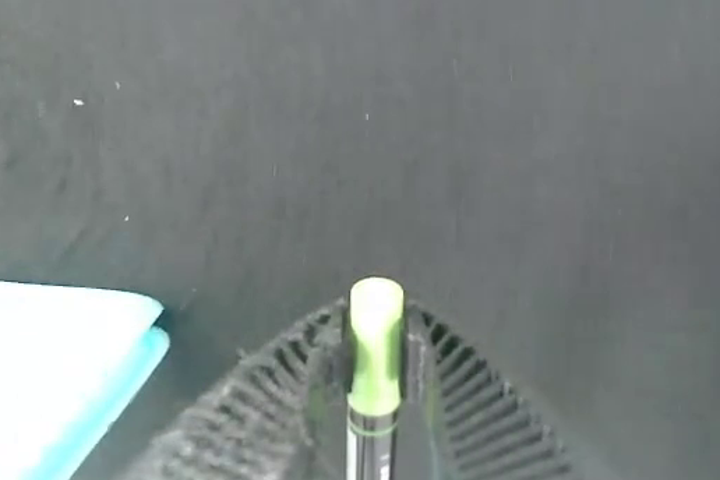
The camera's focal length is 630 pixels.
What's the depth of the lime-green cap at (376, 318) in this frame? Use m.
0.124 m from the camera.
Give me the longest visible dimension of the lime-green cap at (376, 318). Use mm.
It's 29 mm long.
